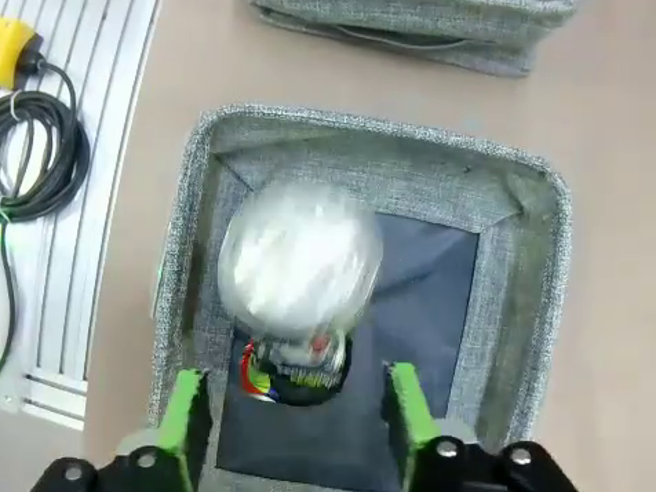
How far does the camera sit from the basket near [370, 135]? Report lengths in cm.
around 27.2 cm
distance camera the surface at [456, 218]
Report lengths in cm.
around 33.4 cm
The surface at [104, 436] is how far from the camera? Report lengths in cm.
around 33.9 cm
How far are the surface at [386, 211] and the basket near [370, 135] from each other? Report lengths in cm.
around 7.7 cm
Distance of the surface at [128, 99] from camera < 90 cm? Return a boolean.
true
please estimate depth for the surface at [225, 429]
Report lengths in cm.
around 33.6 cm
